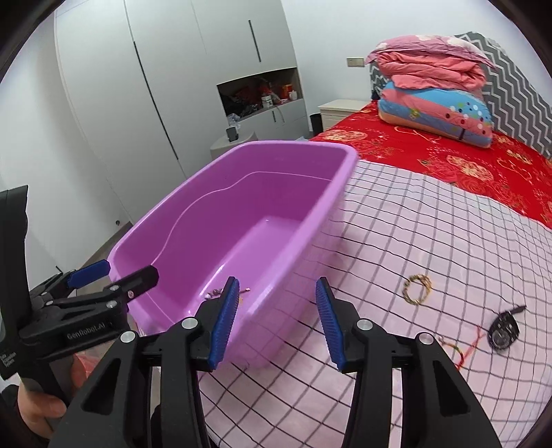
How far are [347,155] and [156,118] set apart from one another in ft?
4.516

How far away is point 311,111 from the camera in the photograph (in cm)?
206.1

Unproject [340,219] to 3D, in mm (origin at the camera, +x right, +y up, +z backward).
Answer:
(107, 27, -348)

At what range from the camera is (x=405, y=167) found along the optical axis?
1.867 feet

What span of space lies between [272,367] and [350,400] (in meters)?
0.123

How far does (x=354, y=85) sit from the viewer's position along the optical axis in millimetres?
1531

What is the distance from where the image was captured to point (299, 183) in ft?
1.313

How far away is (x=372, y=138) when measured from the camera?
2.538ft

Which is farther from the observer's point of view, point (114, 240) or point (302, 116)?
point (302, 116)

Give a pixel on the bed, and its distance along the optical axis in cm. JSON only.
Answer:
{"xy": [414, 221], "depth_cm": 40.2}

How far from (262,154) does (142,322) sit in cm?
36.1

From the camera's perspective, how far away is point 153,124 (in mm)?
1088

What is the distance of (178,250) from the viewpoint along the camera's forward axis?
0.339m

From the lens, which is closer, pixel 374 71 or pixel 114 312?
pixel 114 312

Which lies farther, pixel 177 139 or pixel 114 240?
pixel 114 240

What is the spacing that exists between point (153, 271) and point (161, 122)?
4.670ft

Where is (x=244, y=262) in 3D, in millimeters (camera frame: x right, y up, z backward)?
(-67, -55, -423)

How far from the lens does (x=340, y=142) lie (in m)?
0.781

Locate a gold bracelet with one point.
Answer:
(417, 284)
